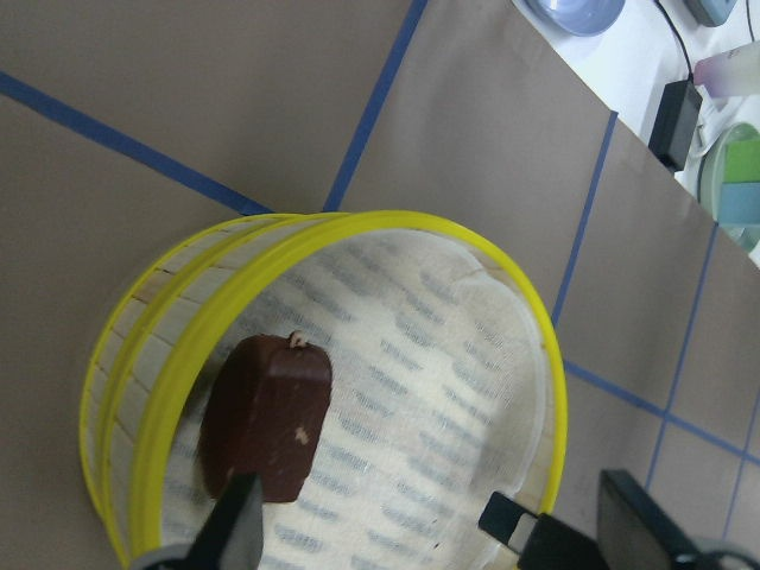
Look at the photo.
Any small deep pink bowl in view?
no

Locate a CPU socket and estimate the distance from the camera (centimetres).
I don't see the CPU socket anywhere in the frame.

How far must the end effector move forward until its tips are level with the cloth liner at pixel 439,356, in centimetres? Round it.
Ignoring sideways offset, the cloth liner at pixel 439,356 is ahead of the fingertips along the tool axis by 13 centimeters.

